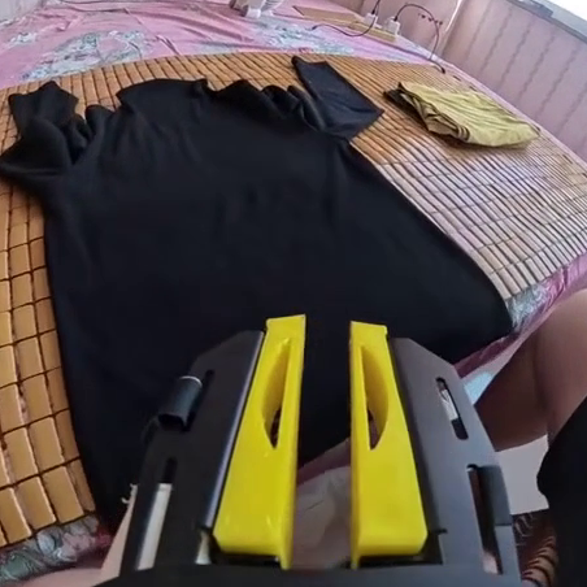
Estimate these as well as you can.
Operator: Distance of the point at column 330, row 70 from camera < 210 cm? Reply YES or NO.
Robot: YES
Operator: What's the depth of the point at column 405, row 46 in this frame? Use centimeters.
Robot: 131.7 cm
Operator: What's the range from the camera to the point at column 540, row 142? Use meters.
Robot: 0.913 m
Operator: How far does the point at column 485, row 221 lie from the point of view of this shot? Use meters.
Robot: 0.554 m
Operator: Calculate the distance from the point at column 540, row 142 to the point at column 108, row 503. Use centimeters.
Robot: 129.6 cm
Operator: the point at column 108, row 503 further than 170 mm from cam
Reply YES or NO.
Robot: YES
